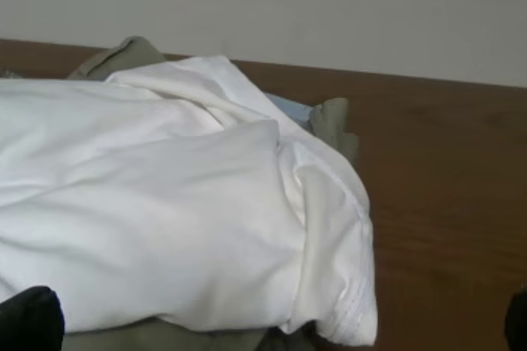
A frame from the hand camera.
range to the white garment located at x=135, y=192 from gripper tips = 5.4 inches.
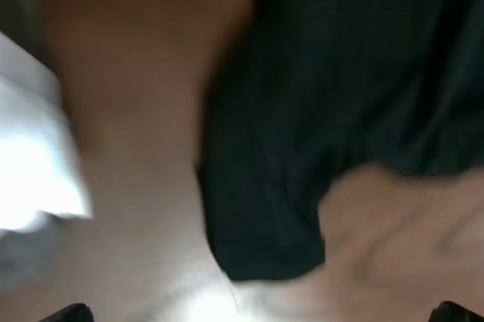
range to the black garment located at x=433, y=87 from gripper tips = 11.5 inches.
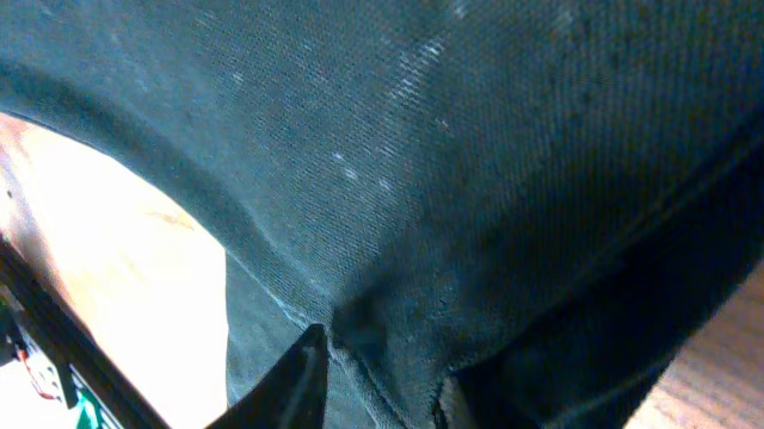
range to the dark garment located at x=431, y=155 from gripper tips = 2.0 inches.
